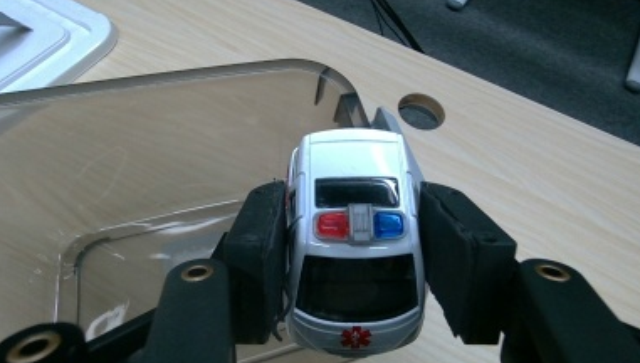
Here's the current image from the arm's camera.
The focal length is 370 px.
**Question:** How far is the toy ambulance at pixel (353, 237) from me, looking through this camera? Measure in cm.
**Answer:** 7.9cm, roughly.

**Question:** I'd like to know the distance between the point at (338, 328) and the toy ambulance at pixel (353, 237). Measure in cm.
**Answer:** Looks like 2.0cm.

**Question:** Checking: how far is the point at (402, 299) from my camera right now? Measure in cm.
**Answer:** About 8.0cm.

**Question:** How far is the point at (546, 142) from me, looking through this camera? Measure in cm.
**Answer:** It's roughly 37.4cm from the lens.

**Question:** Compared with the point at (215, 184), is the point at (556, 105) farther from the camera?
**Answer:** Yes

**Question:** Which object lies further away from the lens, the point at (338, 328) or the point at (491, 121)?
**Answer:** Farther: the point at (491, 121)

